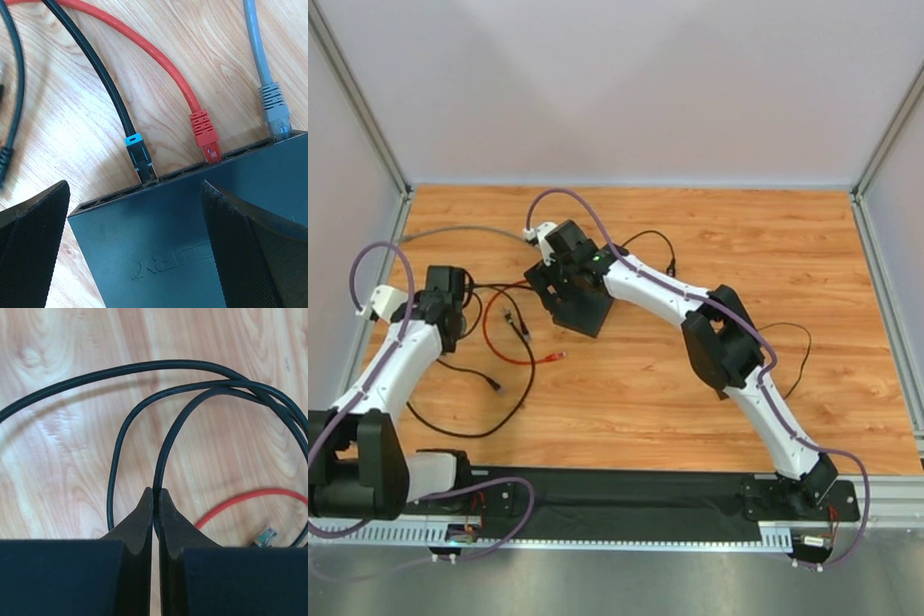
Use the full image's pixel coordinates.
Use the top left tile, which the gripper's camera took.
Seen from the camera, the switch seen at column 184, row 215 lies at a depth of 15.6 centimetres.
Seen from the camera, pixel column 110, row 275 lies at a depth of 16.4 centimetres.
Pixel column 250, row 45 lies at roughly 16.3 centimetres from the camera.
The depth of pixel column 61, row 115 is 17.1 centimetres.
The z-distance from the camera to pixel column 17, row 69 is 16.4 centimetres.
